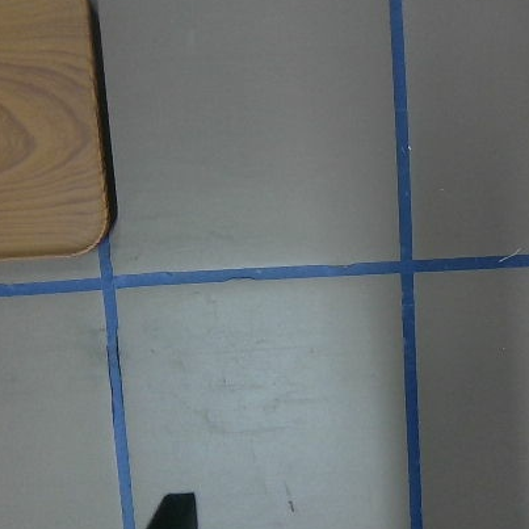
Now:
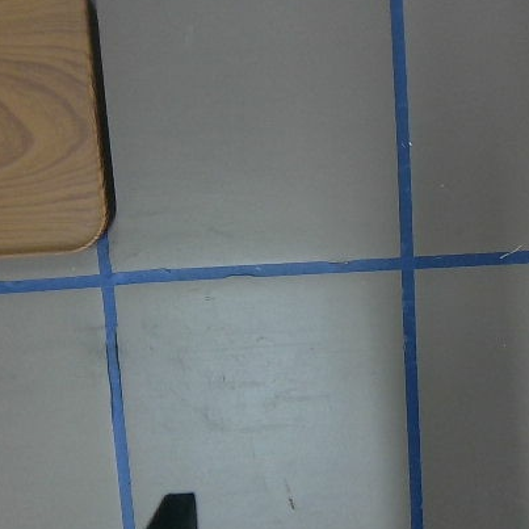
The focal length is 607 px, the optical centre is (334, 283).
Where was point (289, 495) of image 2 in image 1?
[289, 497]
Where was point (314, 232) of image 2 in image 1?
[314, 236]
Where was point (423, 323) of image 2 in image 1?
[422, 326]
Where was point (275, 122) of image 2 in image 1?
[275, 126]
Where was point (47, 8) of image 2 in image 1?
[50, 13]
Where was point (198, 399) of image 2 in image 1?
[199, 402]
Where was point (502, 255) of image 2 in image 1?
[500, 259]
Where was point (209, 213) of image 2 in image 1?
[210, 216]
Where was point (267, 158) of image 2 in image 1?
[267, 162]
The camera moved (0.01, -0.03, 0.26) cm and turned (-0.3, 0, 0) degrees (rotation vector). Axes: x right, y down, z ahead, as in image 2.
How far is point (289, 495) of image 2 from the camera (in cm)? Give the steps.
Same point in image 1: (289, 497)
Lens distortion: small
Without the rotation = (289, 497) rotated by (0.3, 0, 0) degrees = (289, 493)
Parallax in y = 493 − 495 = -2 px, too small to triangulate
Estimated depth ≈ 50.0 cm
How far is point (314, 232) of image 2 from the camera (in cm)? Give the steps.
Same point in image 1: (314, 236)
Lens distortion: small
Without the rotation = (314, 236) rotated by (0.3, 0, 0) degrees = (314, 233)
Parallax in y = 233 − 232 = 1 px, too small to triangulate
Estimated depth ≈ 47.6 cm
